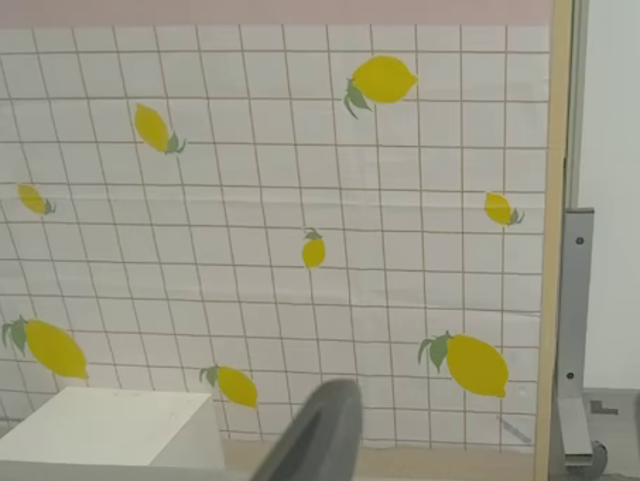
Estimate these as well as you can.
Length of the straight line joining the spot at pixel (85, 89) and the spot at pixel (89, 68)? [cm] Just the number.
2.5
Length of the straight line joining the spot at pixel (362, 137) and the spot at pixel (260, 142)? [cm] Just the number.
11.6
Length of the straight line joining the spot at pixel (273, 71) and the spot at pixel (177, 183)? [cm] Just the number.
17.8
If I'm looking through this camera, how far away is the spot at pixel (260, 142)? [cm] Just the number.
82.8
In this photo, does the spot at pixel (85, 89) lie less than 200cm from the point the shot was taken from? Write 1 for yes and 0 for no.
1
